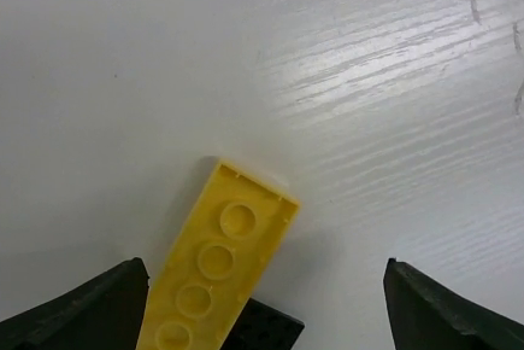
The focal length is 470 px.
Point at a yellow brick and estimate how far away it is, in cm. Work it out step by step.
Position in the image: (211, 291)
Edge pixels: (158, 274), (237, 318)
Apparent span = sqrt((237 - 158)**2 + (318 - 274)**2) = 90 px
Real span ~ 3.1 cm
Depth = focal length * real span / apparent span = 470 * 3.1 / 90 = 16.2 cm
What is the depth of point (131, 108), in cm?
15.7
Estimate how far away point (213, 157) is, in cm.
16.5
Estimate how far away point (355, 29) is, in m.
0.162
